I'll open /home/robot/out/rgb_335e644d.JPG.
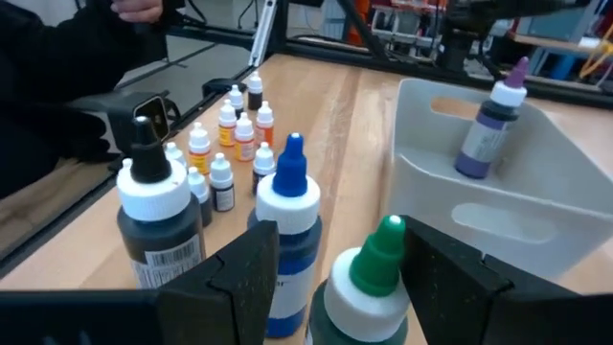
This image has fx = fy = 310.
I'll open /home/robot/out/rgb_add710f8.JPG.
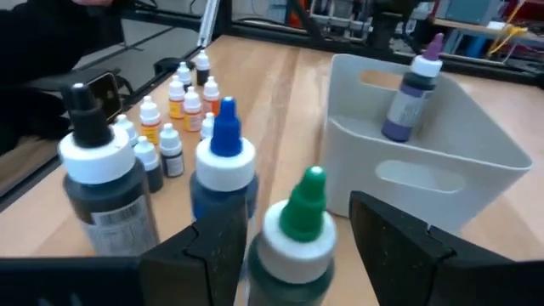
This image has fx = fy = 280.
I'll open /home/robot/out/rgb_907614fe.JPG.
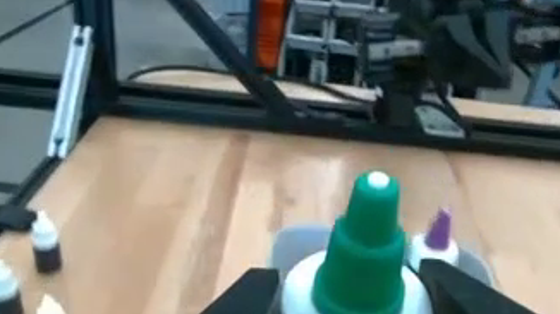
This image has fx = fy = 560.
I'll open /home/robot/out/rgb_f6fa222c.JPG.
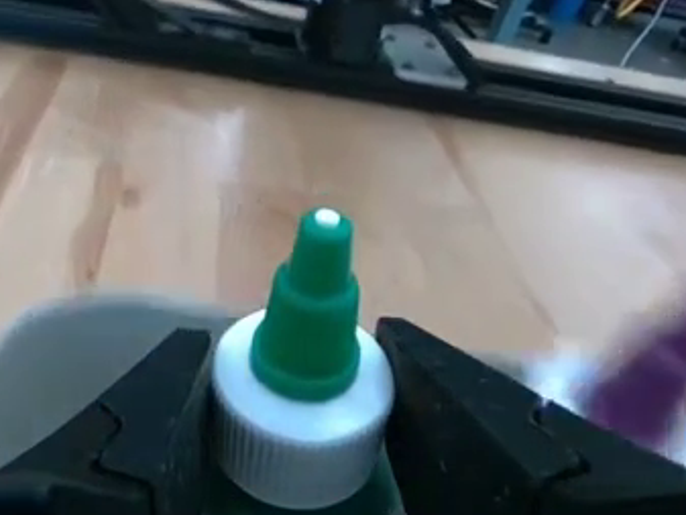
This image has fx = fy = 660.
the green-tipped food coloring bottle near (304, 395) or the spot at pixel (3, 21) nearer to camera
the green-tipped food coloring bottle near (304, 395)
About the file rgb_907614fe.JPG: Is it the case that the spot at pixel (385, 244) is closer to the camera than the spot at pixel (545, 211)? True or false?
true
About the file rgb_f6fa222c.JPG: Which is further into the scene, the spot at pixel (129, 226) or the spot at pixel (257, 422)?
the spot at pixel (129, 226)
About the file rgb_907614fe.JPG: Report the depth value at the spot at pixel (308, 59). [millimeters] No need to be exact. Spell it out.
two thousand two hundred ninety-two millimetres
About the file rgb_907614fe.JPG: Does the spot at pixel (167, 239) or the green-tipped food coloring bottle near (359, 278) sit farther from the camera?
the spot at pixel (167, 239)
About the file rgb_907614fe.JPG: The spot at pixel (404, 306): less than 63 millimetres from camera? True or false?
false
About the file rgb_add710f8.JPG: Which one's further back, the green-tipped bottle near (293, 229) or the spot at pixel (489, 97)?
the spot at pixel (489, 97)
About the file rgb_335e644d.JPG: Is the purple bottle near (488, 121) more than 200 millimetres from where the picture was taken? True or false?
true
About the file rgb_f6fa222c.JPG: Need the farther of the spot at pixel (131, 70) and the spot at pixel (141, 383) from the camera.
the spot at pixel (131, 70)
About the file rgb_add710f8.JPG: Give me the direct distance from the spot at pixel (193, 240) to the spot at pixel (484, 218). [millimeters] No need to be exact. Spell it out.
two hundred eighty-four millimetres
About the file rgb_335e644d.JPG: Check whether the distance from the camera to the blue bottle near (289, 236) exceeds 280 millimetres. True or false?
false
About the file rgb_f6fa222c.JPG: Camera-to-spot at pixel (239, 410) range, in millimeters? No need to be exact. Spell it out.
eighty-six millimetres
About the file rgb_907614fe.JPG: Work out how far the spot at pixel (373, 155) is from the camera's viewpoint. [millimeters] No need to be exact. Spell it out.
six hundred forty-eight millimetres
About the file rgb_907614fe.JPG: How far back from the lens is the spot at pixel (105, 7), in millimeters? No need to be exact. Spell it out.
six hundred twenty-seven millimetres
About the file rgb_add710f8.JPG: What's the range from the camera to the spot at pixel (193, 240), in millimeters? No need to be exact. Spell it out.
sixty-five millimetres
